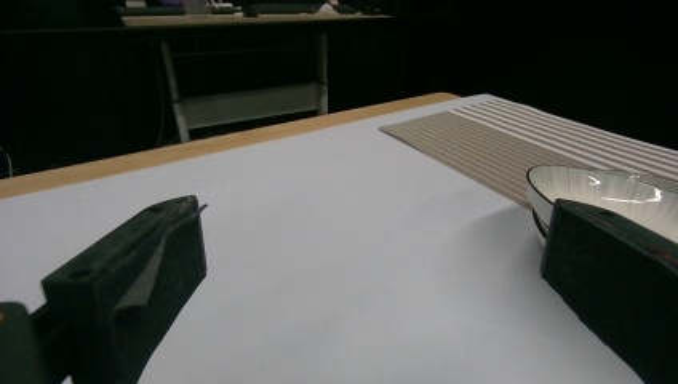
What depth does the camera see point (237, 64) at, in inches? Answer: 64.5 in.
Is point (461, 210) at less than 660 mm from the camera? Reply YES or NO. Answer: YES.
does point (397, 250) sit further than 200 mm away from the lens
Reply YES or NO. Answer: YES.
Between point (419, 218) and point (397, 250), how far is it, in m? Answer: 0.053 m.
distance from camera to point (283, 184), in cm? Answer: 37.1 cm.
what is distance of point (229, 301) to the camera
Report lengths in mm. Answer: 234 mm.
